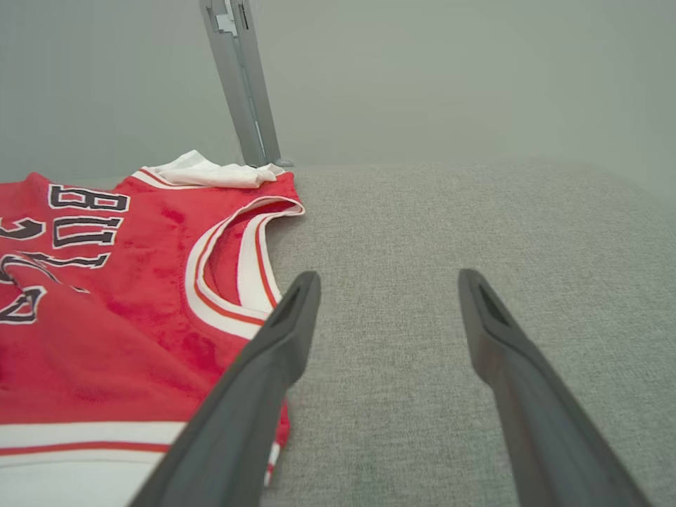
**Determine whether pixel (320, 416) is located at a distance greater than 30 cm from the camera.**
No

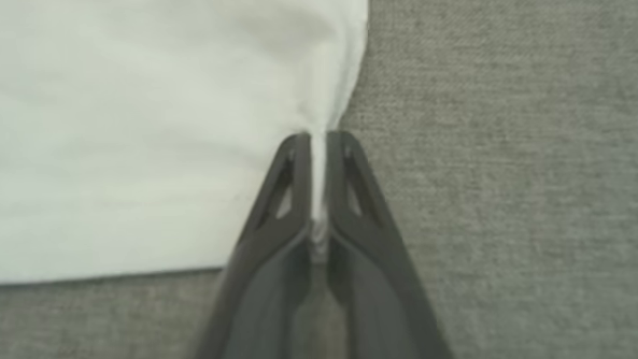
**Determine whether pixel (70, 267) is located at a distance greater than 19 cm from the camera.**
No

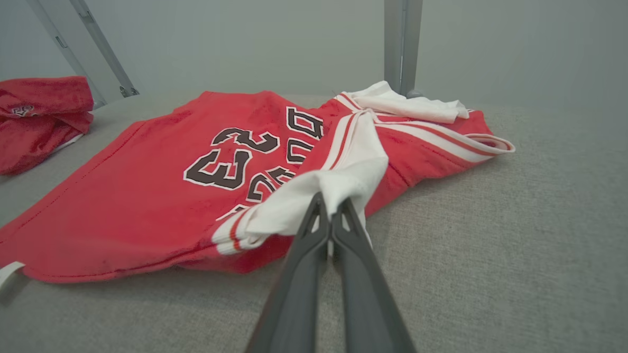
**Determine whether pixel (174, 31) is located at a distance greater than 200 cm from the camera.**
No

